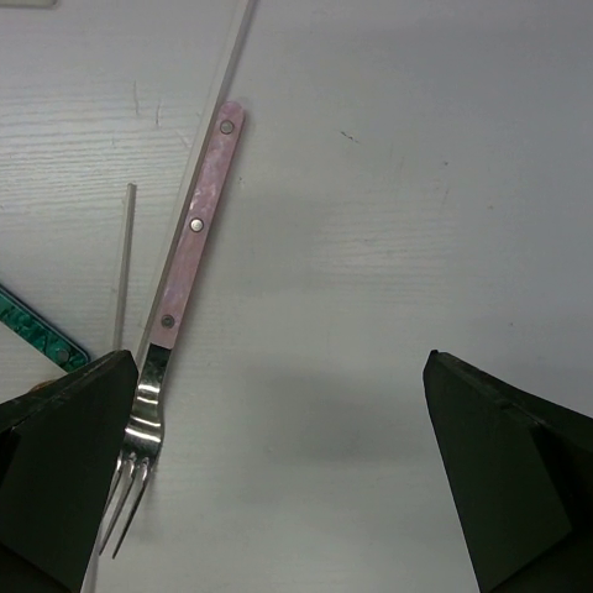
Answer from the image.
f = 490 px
From the fingertips, the distance to the teal-handled knife comes to 14.1 cm.
Right now, the thin stick at <240, 24> is 16.2 cm from the gripper tips.
